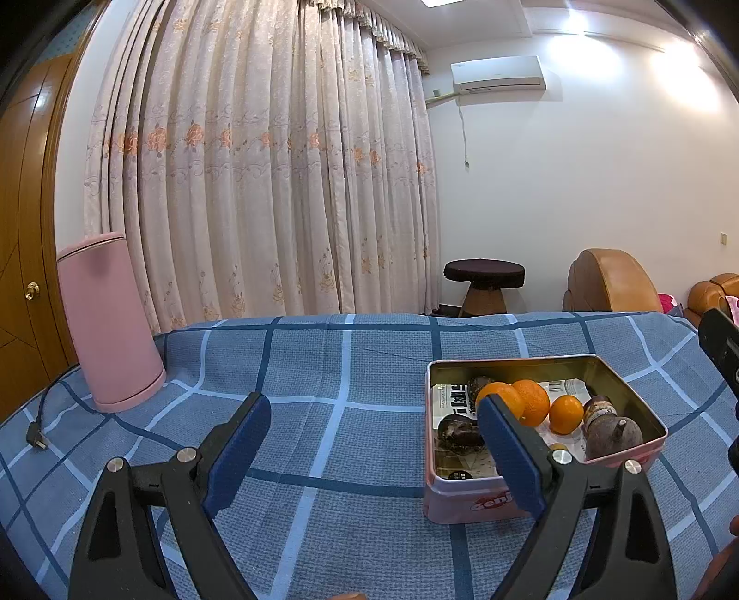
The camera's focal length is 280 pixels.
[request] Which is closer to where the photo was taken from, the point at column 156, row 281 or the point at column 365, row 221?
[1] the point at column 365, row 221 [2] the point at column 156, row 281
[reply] 2
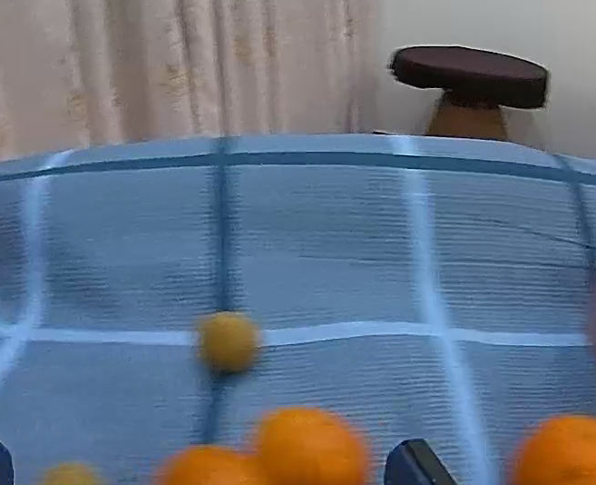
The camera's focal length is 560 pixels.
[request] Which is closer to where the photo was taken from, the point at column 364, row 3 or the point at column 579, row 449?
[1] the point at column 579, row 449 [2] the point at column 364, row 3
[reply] 1
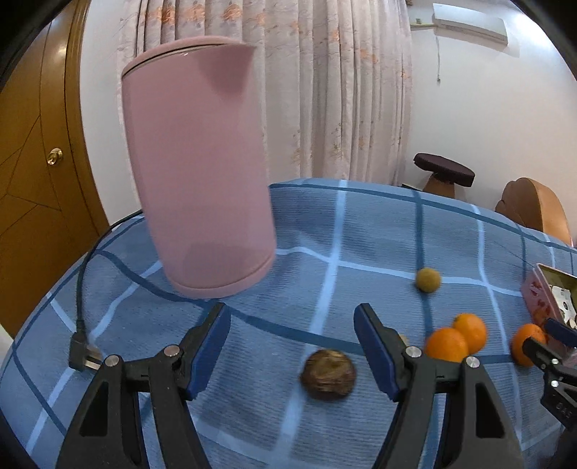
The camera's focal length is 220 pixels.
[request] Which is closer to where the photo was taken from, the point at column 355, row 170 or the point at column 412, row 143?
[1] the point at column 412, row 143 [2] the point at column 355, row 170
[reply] 2
